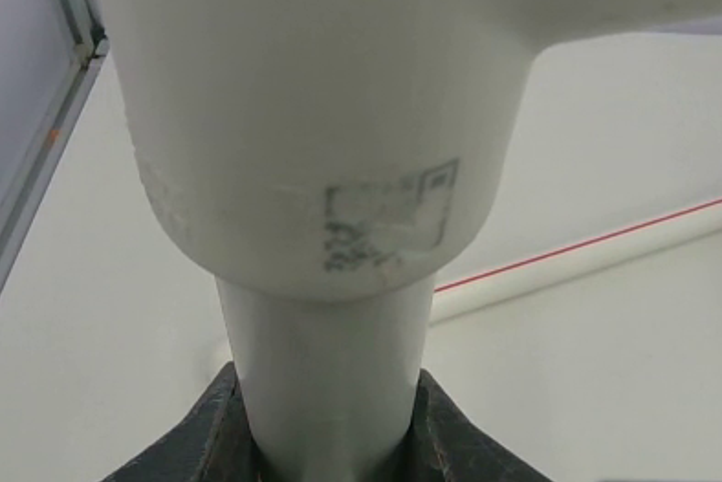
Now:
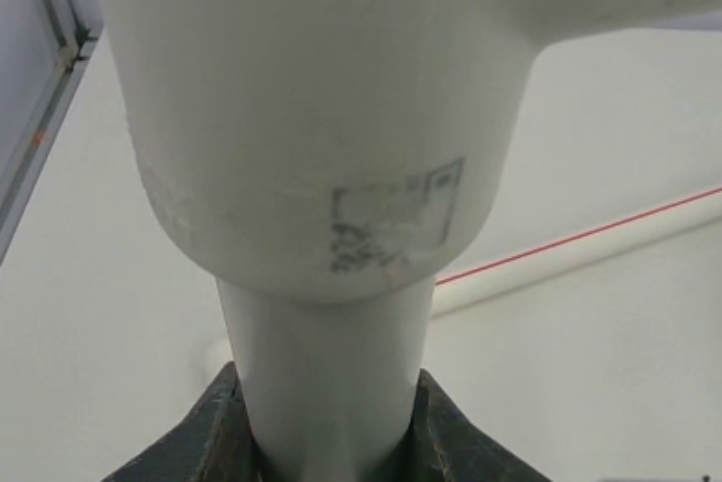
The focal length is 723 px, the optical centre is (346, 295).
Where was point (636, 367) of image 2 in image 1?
[643, 375]
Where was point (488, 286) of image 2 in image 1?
[496, 292]
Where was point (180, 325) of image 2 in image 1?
[189, 326]
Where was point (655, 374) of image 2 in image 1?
[662, 383]
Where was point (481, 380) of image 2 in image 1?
[487, 385]
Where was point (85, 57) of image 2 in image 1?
[100, 55]
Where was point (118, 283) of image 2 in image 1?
[128, 283]
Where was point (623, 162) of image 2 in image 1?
[634, 168]
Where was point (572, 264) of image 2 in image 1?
[581, 271]
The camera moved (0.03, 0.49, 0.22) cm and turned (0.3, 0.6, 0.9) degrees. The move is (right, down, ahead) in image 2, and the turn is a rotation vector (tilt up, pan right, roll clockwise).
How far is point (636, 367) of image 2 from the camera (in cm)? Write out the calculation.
In image 1: (643, 375)
Lens distortion: small
Corrected for the turn = (643, 375) rotated by (-0.3, -0.6, -0.9) degrees = (636, 374)
Disparity in y = 374 - 367 = 7 px, too small to triangulate
Estimated depth ≈ 45.4 cm
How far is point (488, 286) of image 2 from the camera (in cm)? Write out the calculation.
In image 1: (496, 292)
Lens distortion: small
Corrected for the turn = (496, 292) rotated by (-0.3, -0.6, -0.9) degrees = (488, 293)
Disparity in y = 293 - 286 = 7 px, too small to triangulate
Estimated depth ≈ 48.7 cm
